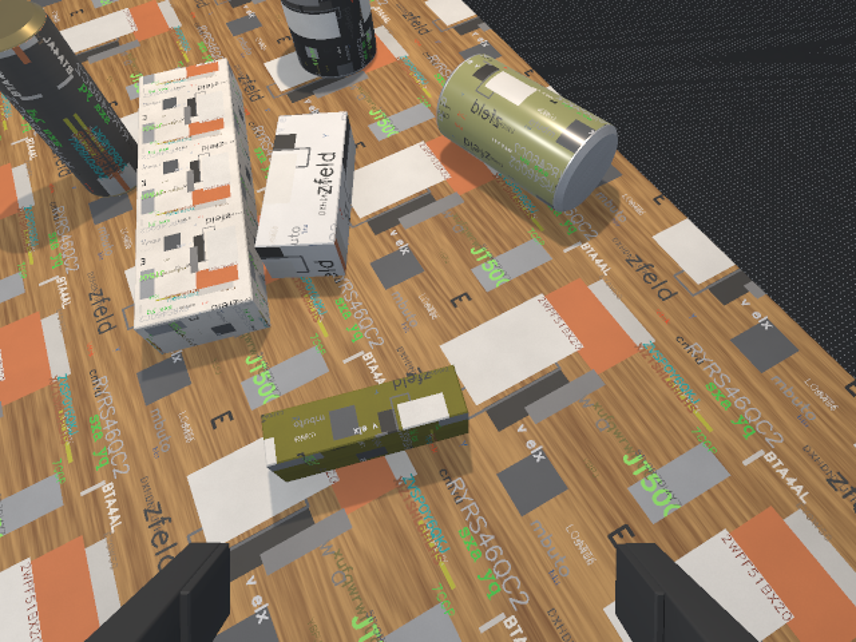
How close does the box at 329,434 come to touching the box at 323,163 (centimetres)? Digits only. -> 10.4
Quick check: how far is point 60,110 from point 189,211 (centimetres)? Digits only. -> 10.6
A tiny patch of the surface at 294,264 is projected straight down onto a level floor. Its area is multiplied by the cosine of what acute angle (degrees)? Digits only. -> 90
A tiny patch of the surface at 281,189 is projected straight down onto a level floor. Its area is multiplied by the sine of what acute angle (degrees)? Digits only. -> 90
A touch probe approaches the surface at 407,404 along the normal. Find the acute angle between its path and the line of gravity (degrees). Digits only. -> 0
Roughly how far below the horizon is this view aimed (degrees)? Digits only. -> 61
